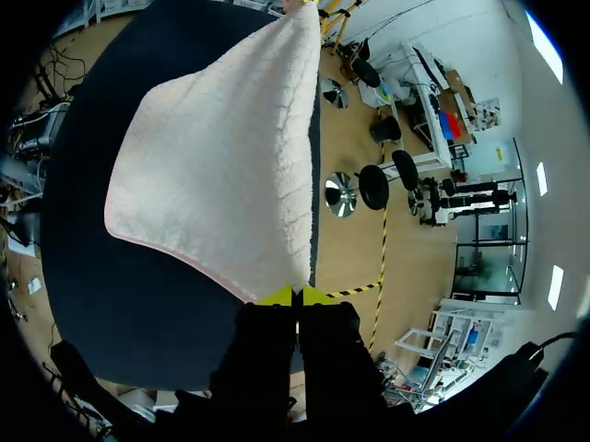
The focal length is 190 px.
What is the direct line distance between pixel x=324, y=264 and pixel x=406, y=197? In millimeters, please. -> That's roughly 1385 mm.
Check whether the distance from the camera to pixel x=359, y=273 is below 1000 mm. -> nope
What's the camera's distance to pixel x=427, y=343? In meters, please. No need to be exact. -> Its depth is about 2.62 m.
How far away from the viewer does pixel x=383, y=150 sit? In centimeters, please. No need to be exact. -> Pixel x=383, y=150 sits about 182 cm away.
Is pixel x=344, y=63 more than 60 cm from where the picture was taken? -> yep
